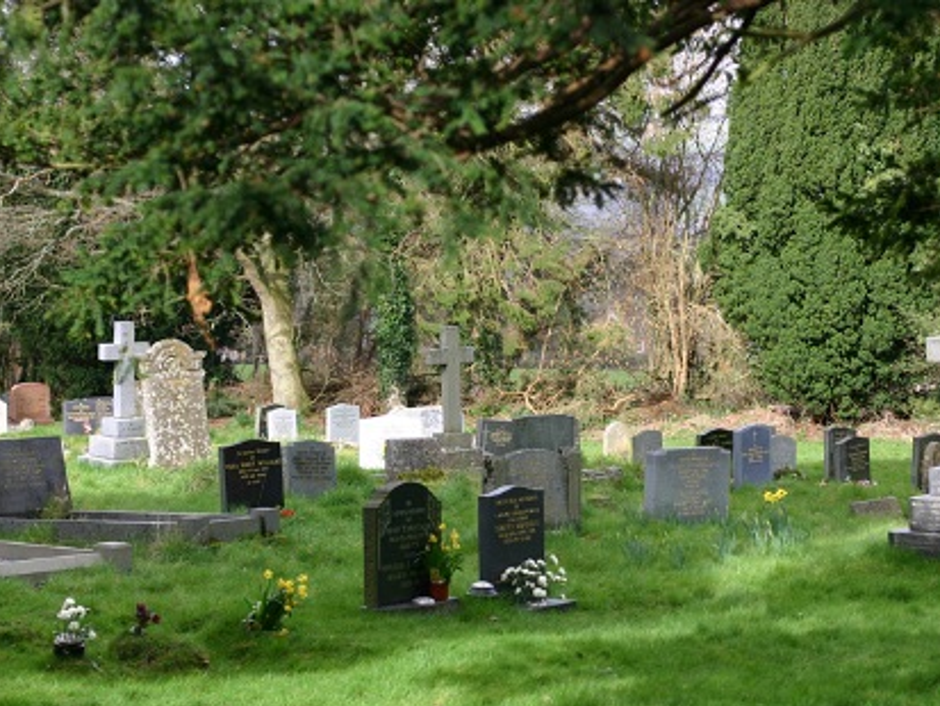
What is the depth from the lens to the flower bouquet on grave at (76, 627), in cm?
776.6
